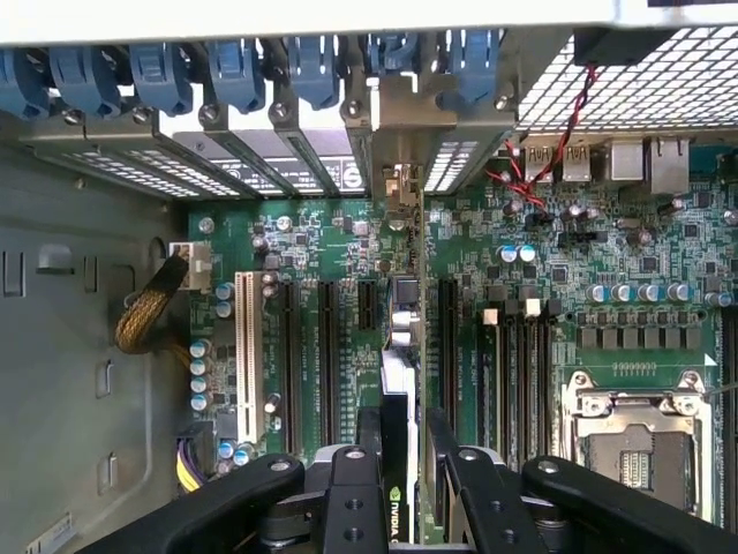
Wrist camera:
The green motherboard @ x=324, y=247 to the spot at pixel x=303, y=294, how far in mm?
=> 27 millimeters
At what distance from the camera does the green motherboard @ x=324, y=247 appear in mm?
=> 235 millimeters
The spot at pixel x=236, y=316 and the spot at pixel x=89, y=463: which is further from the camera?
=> the spot at pixel x=236, y=316
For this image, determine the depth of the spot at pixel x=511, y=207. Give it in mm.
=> 222 millimeters
